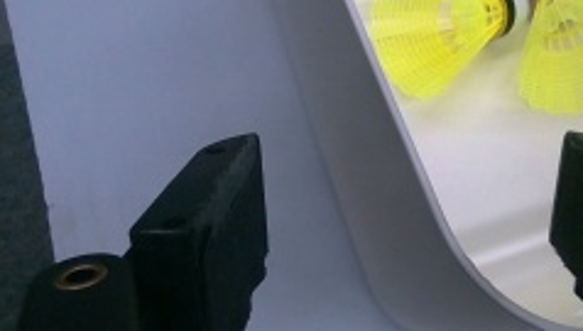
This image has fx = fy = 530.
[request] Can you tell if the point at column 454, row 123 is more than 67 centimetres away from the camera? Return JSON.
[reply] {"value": false}
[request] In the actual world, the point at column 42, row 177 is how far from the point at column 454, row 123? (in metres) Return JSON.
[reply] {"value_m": 0.203}
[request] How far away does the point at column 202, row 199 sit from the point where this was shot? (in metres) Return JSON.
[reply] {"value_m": 0.084}
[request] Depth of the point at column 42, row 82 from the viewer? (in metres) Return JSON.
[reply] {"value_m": 0.287}
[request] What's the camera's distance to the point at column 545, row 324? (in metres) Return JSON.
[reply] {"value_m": 0.091}
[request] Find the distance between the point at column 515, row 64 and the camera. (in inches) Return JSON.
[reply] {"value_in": 11.2}
